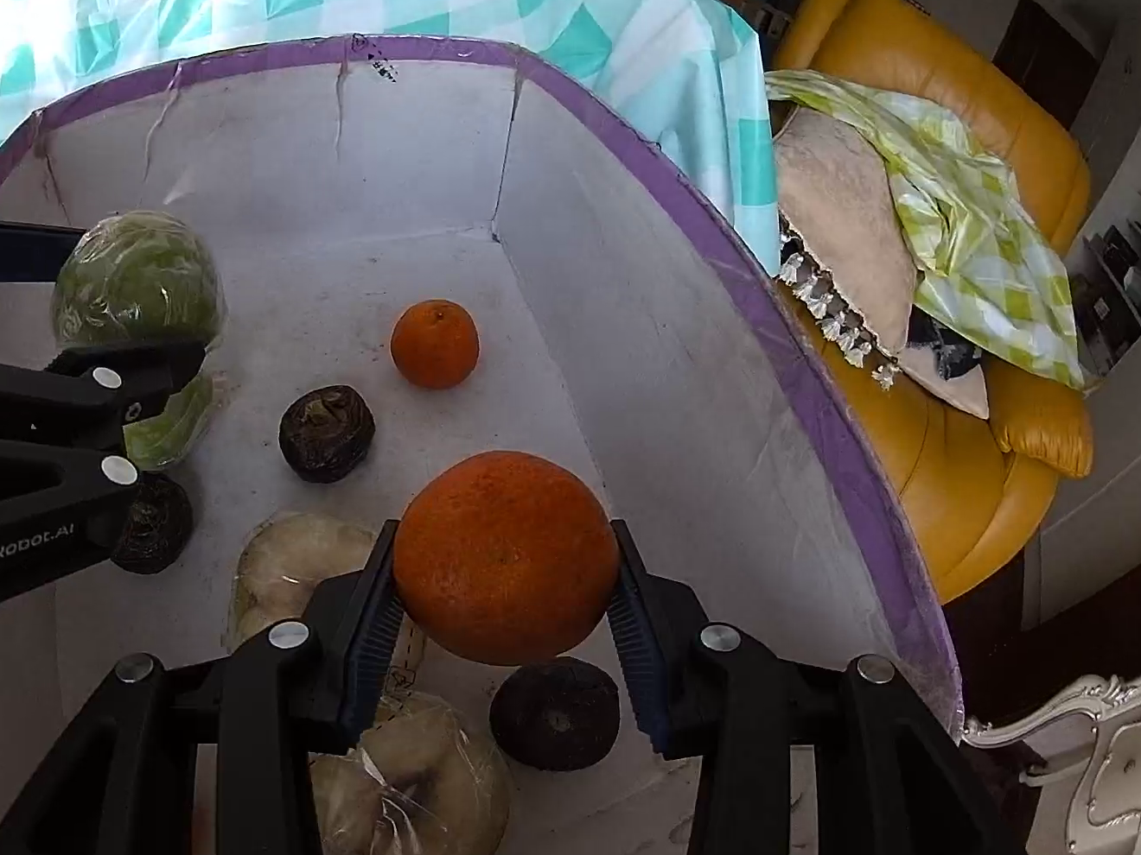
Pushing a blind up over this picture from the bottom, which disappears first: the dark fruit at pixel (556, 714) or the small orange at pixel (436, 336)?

the dark fruit

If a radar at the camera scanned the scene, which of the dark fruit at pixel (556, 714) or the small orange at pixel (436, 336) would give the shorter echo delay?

the dark fruit

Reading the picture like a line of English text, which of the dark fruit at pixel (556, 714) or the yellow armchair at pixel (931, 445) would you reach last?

the yellow armchair

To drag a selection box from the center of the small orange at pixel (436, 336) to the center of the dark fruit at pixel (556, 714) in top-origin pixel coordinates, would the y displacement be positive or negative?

positive

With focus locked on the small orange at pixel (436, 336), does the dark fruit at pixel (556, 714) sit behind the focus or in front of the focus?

in front of the focus

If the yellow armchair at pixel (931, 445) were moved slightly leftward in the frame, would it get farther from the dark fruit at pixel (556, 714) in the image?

no

